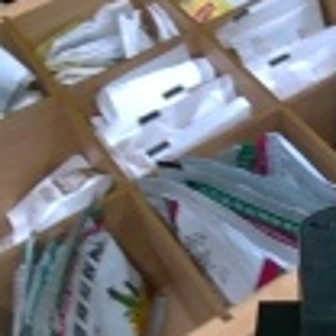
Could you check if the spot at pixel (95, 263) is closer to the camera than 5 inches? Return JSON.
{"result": false}

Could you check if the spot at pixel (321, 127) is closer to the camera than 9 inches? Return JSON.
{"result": false}

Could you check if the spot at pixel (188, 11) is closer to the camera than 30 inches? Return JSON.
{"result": true}

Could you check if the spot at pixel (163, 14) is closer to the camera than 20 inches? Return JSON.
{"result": true}

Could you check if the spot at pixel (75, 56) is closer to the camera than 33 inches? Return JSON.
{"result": true}

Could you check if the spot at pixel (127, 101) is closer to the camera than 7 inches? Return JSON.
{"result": false}

